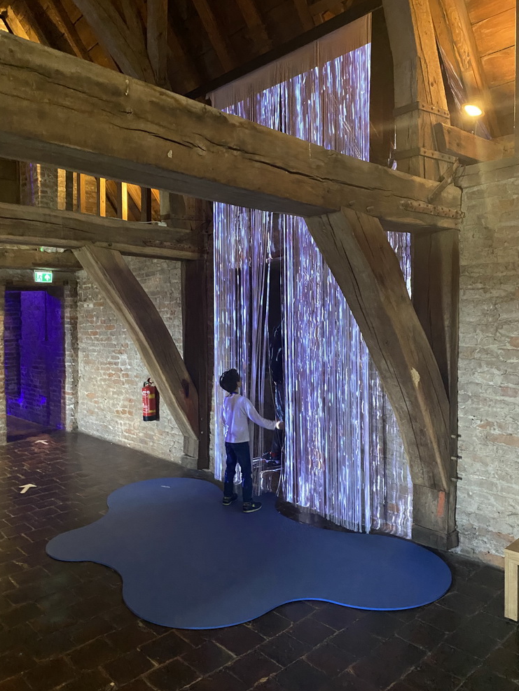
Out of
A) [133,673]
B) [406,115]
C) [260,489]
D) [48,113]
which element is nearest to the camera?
[48,113]

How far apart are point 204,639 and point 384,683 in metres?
0.93

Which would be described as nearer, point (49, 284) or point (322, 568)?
point (322, 568)

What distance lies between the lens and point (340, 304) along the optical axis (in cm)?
399

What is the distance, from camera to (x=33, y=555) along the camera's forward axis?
375 cm

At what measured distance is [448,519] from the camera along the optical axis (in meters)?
3.64

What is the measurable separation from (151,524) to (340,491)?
5.08 ft

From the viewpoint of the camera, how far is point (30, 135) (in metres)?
1.66

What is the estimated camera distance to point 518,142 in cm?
328

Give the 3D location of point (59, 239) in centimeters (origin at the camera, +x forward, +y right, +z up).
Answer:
(435, -167, 88)

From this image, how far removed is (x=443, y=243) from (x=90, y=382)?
5552mm

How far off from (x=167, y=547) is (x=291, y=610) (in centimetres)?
120

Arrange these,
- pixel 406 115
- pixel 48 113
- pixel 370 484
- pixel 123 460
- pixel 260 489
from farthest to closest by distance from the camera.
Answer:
pixel 123 460
pixel 260 489
pixel 370 484
pixel 406 115
pixel 48 113

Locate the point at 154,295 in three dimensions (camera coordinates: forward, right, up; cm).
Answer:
(621, -125, 59)

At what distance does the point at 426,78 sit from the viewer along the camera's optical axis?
332cm

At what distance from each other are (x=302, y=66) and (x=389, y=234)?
5.41ft

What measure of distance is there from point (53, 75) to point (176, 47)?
442 cm

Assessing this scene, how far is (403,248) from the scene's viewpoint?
385 centimetres

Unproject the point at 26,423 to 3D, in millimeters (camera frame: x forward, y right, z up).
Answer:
(8684, -3873, -1303)

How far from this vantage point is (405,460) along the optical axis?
3.93 meters

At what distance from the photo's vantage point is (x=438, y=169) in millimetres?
3420

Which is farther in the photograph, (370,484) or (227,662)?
(370,484)
